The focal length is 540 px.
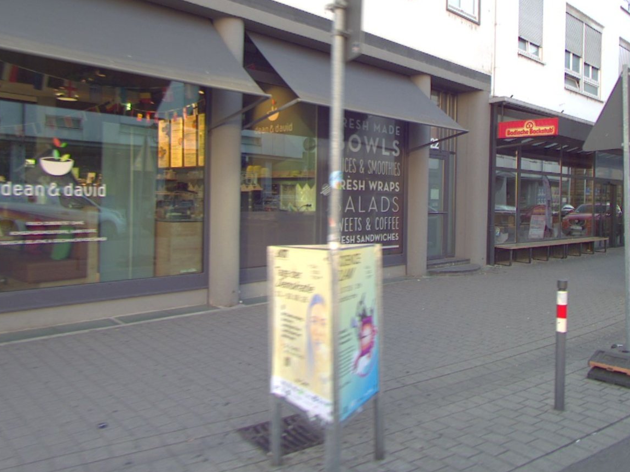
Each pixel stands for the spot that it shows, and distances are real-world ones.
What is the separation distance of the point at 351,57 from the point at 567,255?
1319 cm

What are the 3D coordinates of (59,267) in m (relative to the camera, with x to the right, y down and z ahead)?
(-5.33, 0.61, 11.53)

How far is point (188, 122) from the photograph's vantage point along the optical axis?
7820mm

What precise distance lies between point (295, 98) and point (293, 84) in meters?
0.33

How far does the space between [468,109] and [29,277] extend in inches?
376

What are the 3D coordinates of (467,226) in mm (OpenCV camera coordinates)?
(3411, -214, 12103)

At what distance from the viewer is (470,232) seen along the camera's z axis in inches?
475

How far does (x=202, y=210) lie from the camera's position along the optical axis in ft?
25.5

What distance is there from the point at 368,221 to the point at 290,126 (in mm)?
2279

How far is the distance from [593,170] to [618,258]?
3.53 metres

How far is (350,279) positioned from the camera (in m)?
9.65

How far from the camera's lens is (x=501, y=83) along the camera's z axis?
1222 cm

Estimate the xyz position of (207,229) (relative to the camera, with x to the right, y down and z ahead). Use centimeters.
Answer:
(-151, -10, 765)

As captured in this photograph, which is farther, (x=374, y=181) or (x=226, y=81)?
(x=374, y=181)

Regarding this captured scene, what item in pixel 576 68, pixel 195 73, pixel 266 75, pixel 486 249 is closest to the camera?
pixel 195 73

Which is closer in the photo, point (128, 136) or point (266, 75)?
point (266, 75)

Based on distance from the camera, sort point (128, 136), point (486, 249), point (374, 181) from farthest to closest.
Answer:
point (128, 136) > point (486, 249) > point (374, 181)

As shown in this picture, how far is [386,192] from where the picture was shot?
10249mm

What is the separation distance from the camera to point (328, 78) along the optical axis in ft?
26.7

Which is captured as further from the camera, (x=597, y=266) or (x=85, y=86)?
(x=597, y=266)

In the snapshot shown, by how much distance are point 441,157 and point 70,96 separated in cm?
751

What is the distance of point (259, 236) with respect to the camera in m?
8.28

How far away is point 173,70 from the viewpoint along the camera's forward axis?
5.74 metres
